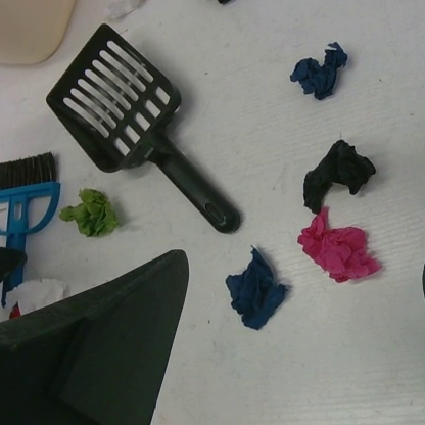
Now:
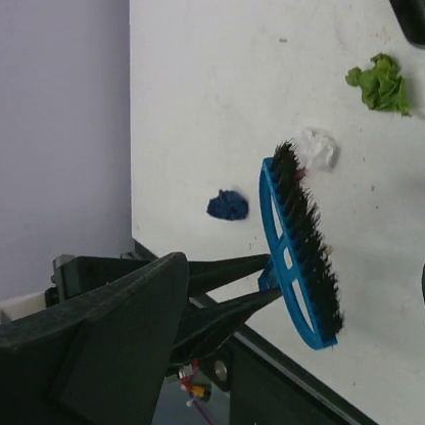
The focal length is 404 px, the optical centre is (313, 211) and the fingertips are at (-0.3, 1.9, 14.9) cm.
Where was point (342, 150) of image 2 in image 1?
[72, 285]
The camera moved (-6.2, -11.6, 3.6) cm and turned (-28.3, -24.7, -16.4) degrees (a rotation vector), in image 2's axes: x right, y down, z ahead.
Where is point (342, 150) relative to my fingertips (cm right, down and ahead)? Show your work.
Same point in image 1: (72, 285)
Lens distortion: small
Without the rotation = (72, 285) rotated by (28.3, 24.7, 16.4) degrees = (281, 41)
Shift in y = 41 − 150 = -109 px
Pixels from centre = 41 − 211 = -170 px
Depth = (focal length × move down − pixels from centre × move ahead) / shift = (404 × (-11.6) − (-170) × 3.6) / (-109) = (-4686.4 − (-612)) / (-109) = -4074.4 / (-109) = 37.4 cm
Right of the camera = (x − centre x) × depth / focal length = (342 − 313) × 37.4 / 404 = 2.7 cm
Down from the camera = (y − centre y) × depth / focal length = (150 − 211) × 37.4 / 404 = -5.6 cm
From the fingertips = (right, down, depth) − fingertips = (2.7, -5.6, 37.4) − (-0.3, 1.9, 14.9) = (3.0, -7.5, 22.5) cm
Would closing now pinch that exact spot? no
